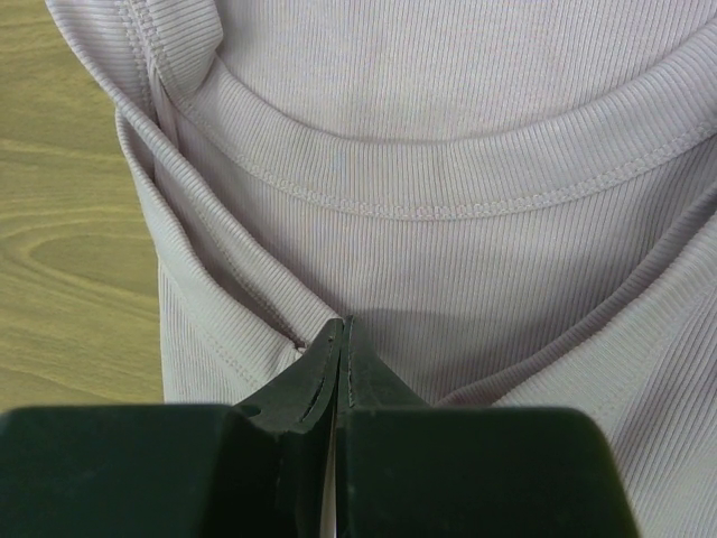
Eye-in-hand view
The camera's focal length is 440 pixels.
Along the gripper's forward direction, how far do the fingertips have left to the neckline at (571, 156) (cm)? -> around 2.5 cm
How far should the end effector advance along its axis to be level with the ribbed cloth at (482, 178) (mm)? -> around 27 mm
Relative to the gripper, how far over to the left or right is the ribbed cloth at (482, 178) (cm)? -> right 4.2 cm
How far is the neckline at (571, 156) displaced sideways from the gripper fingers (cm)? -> right 6.6 cm
